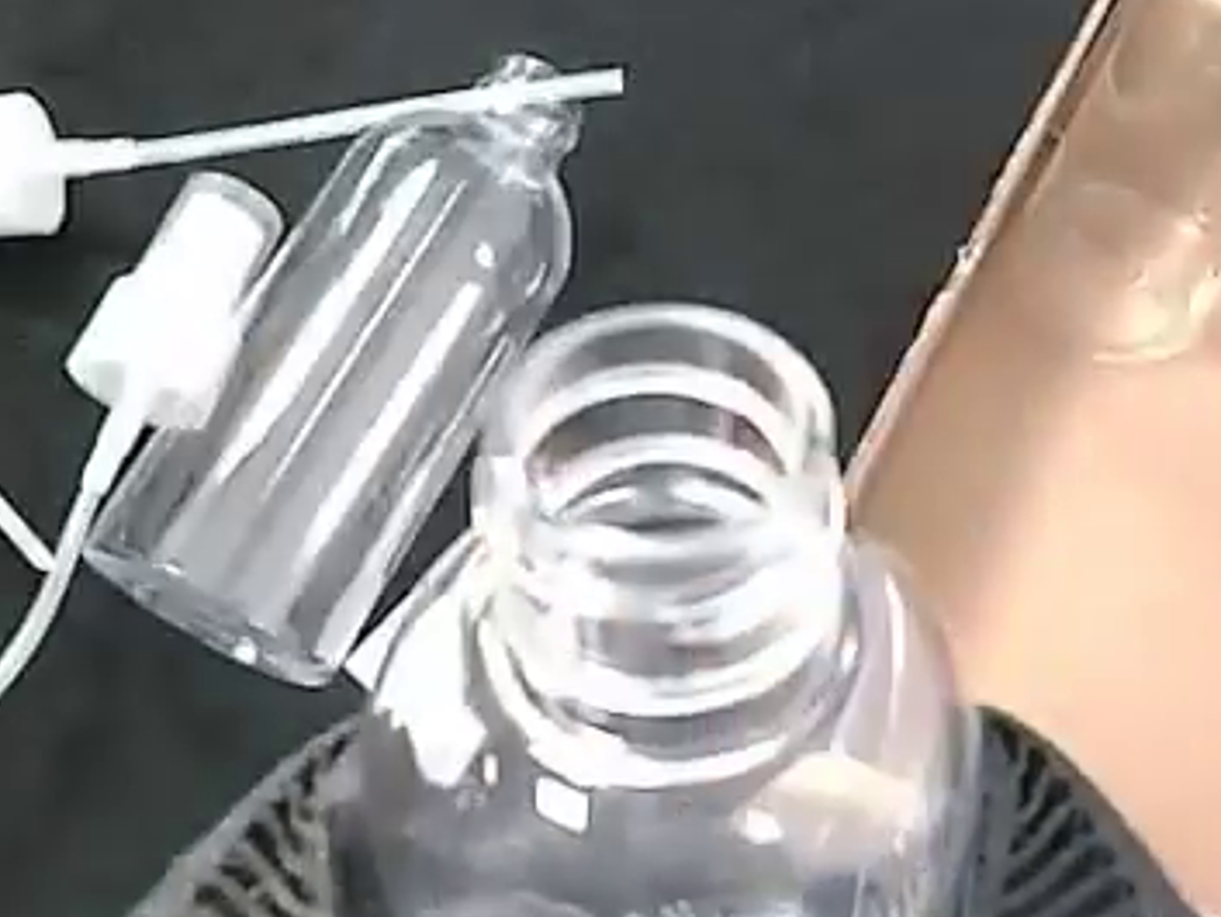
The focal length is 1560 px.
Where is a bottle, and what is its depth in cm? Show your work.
Pixel: (257, 524)
Opposite edges: (195, 635), (500, 112)
Apparent span = √((500 - 195)² + (635 - 112)²) = 605 px
Actual span ≈ 10.4 cm
Distance from the camera = focal length × actual span / apparent span = 1560 × 10.4 / 605 = 26.8 cm
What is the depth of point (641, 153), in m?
0.295
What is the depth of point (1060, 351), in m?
0.289
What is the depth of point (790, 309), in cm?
28.6
